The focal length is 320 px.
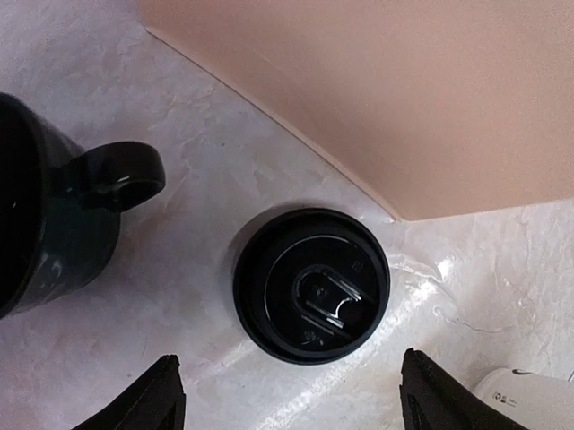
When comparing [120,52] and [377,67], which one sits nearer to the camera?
[377,67]

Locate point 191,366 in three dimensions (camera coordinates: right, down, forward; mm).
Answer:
(-56, 87, 163)

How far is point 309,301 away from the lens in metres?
0.162

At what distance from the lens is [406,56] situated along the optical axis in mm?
75

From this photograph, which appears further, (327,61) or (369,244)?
(369,244)

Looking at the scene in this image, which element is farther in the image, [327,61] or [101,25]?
[101,25]

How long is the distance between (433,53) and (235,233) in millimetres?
135

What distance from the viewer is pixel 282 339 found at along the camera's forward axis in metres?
0.160

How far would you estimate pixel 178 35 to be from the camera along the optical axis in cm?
15.1

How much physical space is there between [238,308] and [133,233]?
0.072m

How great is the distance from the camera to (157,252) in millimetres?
166

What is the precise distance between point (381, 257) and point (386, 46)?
0.406 ft

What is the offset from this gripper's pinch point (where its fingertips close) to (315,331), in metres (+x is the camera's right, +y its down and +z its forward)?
(0.013, 0.012, 0.069)

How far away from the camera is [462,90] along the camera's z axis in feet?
0.235

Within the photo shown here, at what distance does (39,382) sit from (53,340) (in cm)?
3.8

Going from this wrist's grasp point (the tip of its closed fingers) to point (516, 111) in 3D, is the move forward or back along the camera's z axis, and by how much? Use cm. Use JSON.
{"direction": "back", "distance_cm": 3.1}

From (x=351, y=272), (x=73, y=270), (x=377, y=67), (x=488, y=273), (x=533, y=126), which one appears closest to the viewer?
(x=533, y=126)

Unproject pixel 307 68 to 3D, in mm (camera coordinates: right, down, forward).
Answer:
(7, -56, 111)

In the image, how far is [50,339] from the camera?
0.489ft

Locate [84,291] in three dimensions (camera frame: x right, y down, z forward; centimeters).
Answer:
(-11.9, 4.5, 15.6)

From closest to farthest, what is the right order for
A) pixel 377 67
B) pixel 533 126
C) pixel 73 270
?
pixel 533 126, pixel 377 67, pixel 73 270

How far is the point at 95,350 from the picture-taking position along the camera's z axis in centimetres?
15.4

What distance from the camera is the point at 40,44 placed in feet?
0.524

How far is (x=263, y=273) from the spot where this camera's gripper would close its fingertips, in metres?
0.070

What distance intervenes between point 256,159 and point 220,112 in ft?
0.118

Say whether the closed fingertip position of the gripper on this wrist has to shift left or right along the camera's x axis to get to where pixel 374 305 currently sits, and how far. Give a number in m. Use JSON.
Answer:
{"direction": "right", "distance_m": 0.047}

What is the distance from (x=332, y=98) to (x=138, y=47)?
5.59 inches
